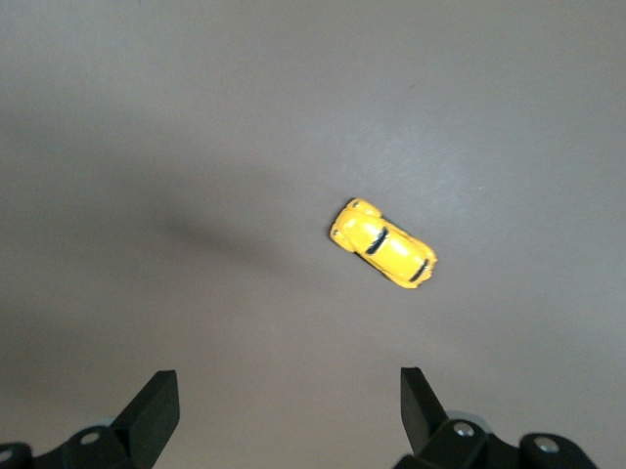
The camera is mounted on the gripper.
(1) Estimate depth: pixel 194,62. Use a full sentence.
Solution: Seen from the camera, pixel 194,62 lies at a depth of 0.326 m.
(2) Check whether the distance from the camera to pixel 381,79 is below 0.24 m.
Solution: No
